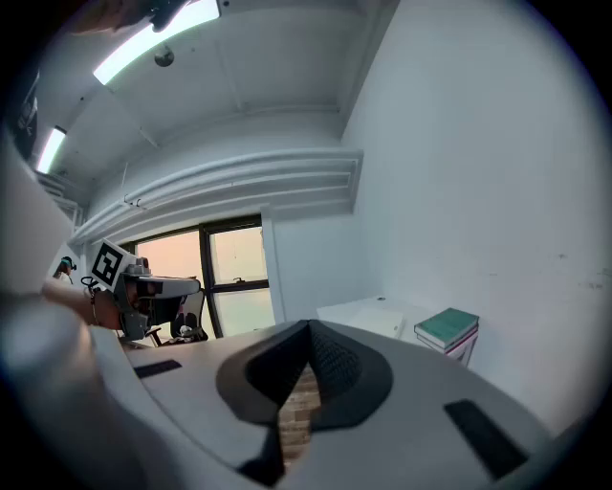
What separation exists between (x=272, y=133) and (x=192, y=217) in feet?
4.92

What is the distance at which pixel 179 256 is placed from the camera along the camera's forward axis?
185.0cm

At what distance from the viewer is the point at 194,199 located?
1.55 metres

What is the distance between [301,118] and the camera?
1606 millimetres

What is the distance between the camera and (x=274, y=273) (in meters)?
1.57

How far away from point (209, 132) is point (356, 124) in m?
1.94

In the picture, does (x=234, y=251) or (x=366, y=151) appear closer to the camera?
(x=366, y=151)

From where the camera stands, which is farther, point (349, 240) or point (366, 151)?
point (349, 240)

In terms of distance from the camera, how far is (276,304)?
1.55 meters

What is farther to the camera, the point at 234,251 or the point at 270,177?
the point at 234,251

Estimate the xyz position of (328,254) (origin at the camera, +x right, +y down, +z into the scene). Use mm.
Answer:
(243, 92, 1640)

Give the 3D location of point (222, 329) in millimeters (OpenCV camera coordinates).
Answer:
(-1250, 1231, 1780)

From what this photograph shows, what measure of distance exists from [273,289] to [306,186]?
4.144 ft

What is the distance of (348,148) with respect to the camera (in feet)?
3.84

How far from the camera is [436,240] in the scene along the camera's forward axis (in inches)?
24.37

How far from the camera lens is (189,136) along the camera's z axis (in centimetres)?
148.2

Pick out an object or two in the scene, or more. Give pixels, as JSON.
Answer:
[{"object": "folder", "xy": [380, 322]}, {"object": "books", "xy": [448, 329]}]

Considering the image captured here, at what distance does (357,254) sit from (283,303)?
1.03 m
